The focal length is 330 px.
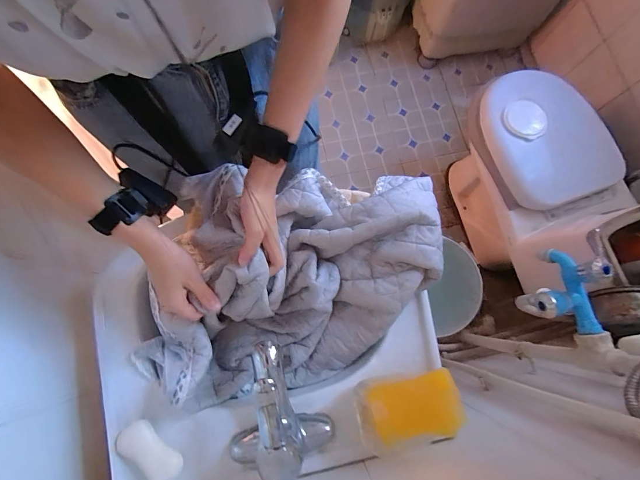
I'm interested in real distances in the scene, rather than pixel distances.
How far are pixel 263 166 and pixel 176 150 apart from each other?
195mm

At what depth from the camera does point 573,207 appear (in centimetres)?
93.1

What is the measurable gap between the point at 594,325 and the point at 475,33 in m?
1.353

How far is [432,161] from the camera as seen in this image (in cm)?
139.8

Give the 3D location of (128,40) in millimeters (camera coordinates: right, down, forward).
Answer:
(-148, -154, 249)

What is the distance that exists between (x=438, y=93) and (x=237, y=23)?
1.404 metres

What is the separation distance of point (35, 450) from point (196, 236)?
345 millimetres

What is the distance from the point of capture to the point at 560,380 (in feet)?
2.029

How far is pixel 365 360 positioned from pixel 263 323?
0.162 meters

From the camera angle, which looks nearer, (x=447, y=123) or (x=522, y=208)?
(x=522, y=208)

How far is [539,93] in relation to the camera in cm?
95.8

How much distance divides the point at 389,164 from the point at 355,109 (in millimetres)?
298

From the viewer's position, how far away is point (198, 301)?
42.8 cm

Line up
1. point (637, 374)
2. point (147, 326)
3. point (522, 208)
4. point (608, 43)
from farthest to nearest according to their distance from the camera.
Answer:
point (608, 43), point (522, 208), point (147, 326), point (637, 374)

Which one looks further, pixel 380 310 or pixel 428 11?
pixel 428 11

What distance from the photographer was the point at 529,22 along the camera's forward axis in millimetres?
1401

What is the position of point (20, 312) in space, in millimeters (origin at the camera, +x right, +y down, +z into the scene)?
(-408, 98, 444)

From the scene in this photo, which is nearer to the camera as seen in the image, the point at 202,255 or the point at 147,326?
the point at 202,255

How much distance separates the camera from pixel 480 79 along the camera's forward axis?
1.476m

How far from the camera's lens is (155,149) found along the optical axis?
1.569 ft

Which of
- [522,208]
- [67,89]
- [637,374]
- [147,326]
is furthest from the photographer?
[522,208]

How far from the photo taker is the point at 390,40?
1.518m

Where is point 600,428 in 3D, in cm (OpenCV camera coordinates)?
(34.3, 23.0, 41.8)
